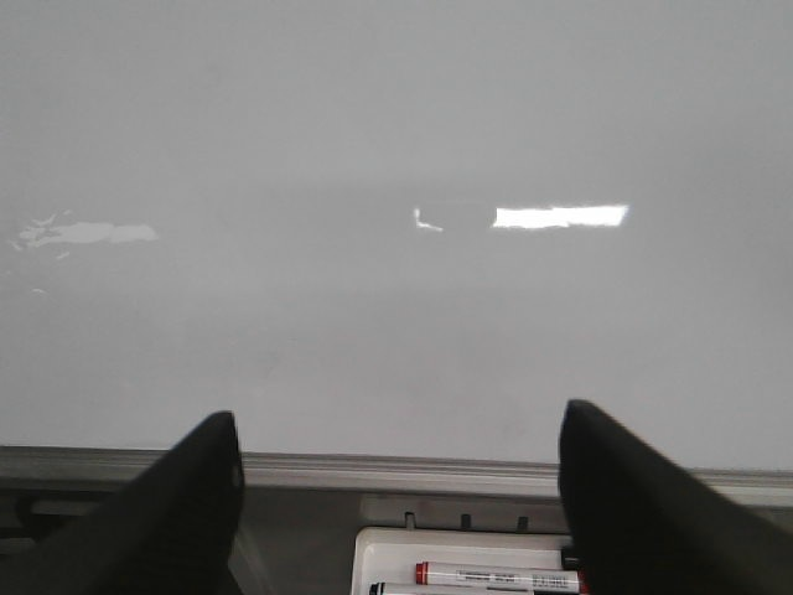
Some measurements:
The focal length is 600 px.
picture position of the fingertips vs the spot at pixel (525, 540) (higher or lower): higher
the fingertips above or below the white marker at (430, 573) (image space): above
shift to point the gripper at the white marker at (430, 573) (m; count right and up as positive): (0.023, -0.270)
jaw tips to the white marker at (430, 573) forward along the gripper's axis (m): 0.232
